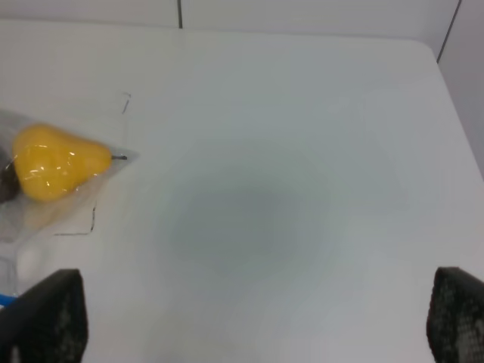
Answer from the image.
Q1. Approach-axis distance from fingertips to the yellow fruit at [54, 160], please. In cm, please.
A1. That'd be 32.6 cm.

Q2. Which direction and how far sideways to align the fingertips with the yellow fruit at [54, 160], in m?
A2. Maybe 0.174 m left.

